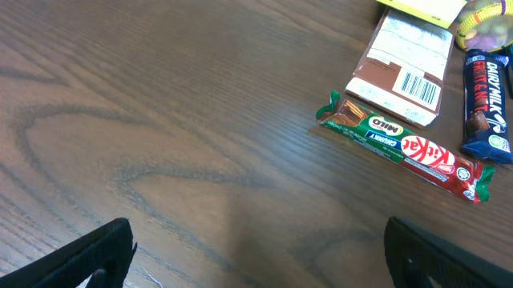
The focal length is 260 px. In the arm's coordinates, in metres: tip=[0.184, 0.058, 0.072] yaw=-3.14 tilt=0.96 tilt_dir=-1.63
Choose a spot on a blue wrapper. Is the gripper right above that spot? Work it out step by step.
Blue wrapper: pixel (486, 143)
Where the gripper would land: (241, 262)
Offset right in the image ≈ 0.194 m
Offset up in the image ≈ 0.090 m
Image right, in the arm's axes = (cos(yaw), sin(yaw)) = (cos(-3.14), sin(-3.14)) = (-1.000, -0.002)
Image up, in the arm's axes = (-sin(yaw), cos(yaw)) = (0.002, -1.000)
Move = offset right × image right + offset up × image up = 0.194 × (-1.000, -0.002) + 0.090 × (0.002, -1.000) = (-0.194, -0.090) m
New position = tip + move = (0.184, 0.058) + (-0.194, -0.090) = (-0.010, -0.032) m
Length of the move = √((-0.194)² + (-0.090)²) = 0.214 m
Lined up (within 0.02 m)? 0.214 ≥ 0.02, so no
